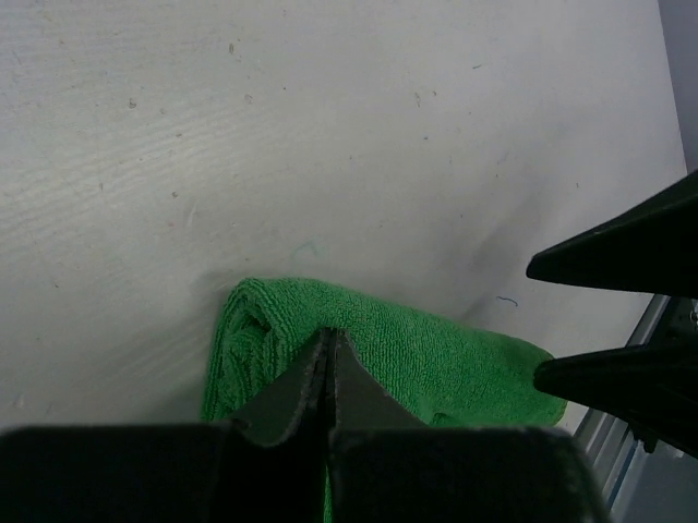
### Depth estimate for pixel (401, 250), please. In centimeters, please.
It's about 20.9 cm away.

### Depth estimate for pixel (621, 187), please. In centimeters, please.
It's about 39.2 cm away.

### Depth estimate for pixel (512, 264), please. In centimeters, please.
It's about 27.1 cm away.

### Depth estimate for pixel (215, 427), please. In centimeters, please.
It's about 3.4 cm away.

### Depth estimate for pixel (462, 182), please. In centimeters, please.
It's about 24.2 cm away.

